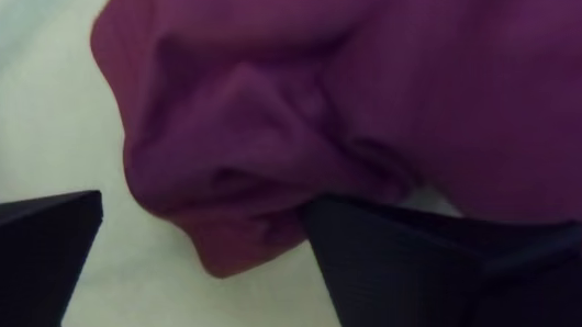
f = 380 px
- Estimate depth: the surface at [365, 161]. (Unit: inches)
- About 3.9in.
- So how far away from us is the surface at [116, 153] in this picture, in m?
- About 0.126m.
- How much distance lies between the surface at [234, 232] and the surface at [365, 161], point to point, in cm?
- About 4.6cm.
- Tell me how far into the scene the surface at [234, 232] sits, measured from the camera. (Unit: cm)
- About 11.6cm.
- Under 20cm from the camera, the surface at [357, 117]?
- Yes.
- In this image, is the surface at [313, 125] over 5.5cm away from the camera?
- Yes.
